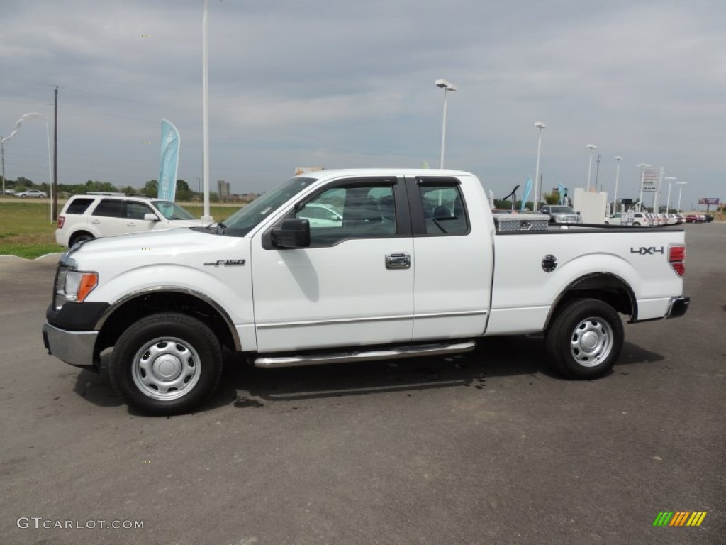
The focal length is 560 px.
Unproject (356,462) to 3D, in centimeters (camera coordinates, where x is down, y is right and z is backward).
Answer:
(125, -4, -369)

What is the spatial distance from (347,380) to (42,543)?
9.49ft

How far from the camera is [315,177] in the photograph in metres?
4.82

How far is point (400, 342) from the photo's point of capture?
487cm

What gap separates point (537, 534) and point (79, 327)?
3430 mm

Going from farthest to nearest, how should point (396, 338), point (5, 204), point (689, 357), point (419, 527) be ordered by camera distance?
point (5, 204) → point (689, 357) → point (396, 338) → point (419, 527)

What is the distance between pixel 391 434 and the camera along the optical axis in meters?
4.11

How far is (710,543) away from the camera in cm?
288

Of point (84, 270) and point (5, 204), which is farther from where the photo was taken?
point (5, 204)

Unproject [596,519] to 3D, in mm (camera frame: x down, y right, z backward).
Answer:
(1353, 1280, -3066)

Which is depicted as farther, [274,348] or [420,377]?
[420,377]

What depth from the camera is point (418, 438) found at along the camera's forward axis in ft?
13.3

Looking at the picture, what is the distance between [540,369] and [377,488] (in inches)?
118

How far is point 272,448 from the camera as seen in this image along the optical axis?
3.87 meters

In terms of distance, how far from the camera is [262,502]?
320 cm

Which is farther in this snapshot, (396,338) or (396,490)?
(396,338)

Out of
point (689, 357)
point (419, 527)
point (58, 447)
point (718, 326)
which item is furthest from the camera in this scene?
point (718, 326)

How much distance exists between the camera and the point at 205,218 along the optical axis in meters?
15.2

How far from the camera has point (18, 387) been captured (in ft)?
16.5

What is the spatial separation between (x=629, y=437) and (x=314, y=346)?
2492 mm

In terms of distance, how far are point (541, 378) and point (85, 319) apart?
13.4ft

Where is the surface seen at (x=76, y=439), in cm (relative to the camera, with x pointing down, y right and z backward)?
(120, -205, -402)

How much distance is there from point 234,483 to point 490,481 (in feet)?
5.17
